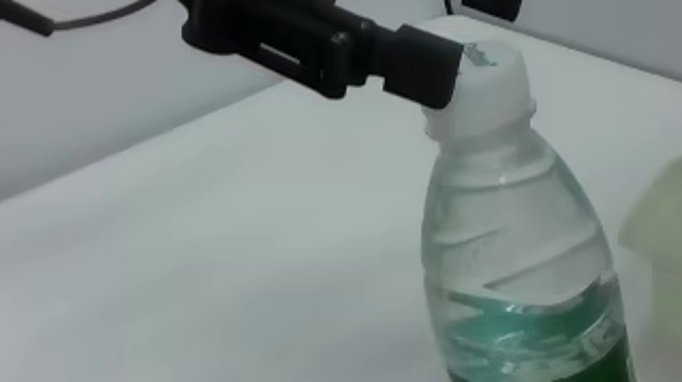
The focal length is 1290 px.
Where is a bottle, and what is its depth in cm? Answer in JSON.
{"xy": [522, 291], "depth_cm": 38.4}
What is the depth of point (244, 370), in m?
0.597
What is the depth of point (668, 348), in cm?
53.3
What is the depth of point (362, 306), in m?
0.622
